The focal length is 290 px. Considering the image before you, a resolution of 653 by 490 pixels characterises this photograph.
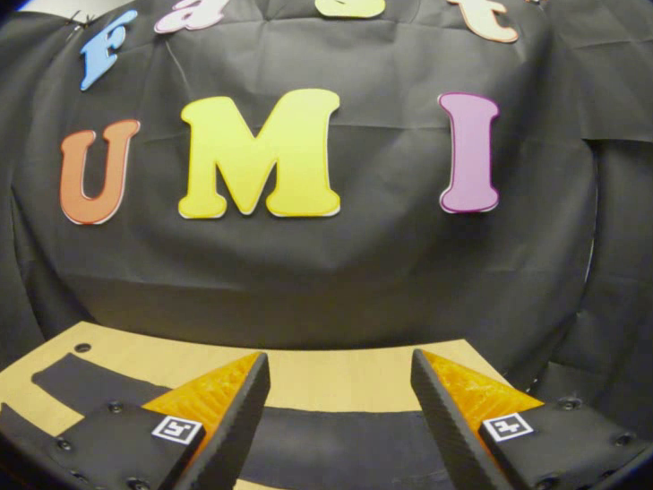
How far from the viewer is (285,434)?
0.362m

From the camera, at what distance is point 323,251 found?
0.592 metres

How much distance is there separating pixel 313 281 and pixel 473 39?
35.64 inches

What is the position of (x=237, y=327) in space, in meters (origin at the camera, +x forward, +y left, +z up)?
(0.650, 0.216, -0.227)

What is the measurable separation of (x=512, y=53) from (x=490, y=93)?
0.253 metres

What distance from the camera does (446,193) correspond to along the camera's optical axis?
1.924ft

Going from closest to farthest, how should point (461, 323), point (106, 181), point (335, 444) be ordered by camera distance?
point (335, 444)
point (106, 181)
point (461, 323)

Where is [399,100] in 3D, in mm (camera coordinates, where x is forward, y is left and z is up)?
(579, -167, 382)

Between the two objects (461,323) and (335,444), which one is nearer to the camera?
(335,444)

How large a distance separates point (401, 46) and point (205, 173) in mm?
642

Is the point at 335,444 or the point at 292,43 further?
the point at 292,43

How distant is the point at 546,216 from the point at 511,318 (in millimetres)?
339

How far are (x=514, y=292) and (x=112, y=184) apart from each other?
1.074 m

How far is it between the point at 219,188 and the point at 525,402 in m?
0.621

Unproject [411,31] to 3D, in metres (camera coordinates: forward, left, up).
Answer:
(0.586, -0.240, 0.705)

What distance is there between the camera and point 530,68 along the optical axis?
0.542 meters

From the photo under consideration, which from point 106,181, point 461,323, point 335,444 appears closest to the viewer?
point 335,444

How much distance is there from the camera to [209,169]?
56.2 centimetres

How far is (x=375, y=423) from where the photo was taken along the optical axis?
0.373m

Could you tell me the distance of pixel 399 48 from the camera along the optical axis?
1.922ft

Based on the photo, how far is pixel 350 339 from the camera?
0.665 metres

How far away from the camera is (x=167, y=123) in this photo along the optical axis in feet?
1.794
